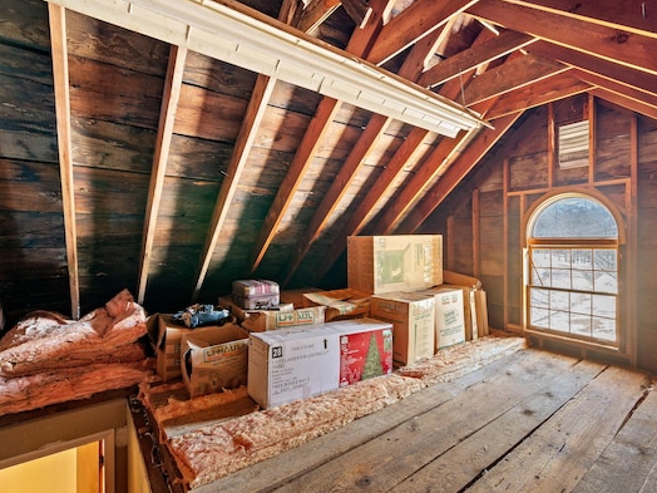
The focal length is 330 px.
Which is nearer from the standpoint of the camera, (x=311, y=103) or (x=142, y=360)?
(x=311, y=103)

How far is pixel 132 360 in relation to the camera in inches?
105

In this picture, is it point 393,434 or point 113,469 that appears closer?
point 393,434

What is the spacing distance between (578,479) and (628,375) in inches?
63.5

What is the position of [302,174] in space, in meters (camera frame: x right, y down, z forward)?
(-0.17, -0.51, 2.42)

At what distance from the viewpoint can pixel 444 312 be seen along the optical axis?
301 centimetres

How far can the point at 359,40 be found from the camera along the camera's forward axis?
6.09ft

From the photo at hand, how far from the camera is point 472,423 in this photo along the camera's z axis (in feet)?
6.26

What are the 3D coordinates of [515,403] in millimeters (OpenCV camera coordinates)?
(1242, 1033, 2120)

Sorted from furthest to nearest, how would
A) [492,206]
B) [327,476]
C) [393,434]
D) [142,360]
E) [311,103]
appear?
[492,206] > [142,360] > [311,103] > [393,434] > [327,476]

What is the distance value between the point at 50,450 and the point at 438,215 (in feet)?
12.7

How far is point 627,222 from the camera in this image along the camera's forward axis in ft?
8.50

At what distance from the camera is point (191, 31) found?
135 cm

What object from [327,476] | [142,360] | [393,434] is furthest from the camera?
[142,360]

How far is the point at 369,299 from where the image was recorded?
2.97m

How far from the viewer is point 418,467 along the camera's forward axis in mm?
1561

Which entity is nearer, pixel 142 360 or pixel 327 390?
pixel 327 390

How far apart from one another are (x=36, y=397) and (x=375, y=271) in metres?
2.49

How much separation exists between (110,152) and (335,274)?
283 centimetres

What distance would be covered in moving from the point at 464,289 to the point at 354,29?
8.11 ft

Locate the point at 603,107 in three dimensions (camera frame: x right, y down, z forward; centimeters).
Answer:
(236, -119, 272)

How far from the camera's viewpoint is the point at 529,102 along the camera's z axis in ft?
7.94

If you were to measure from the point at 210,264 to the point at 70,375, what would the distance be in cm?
126
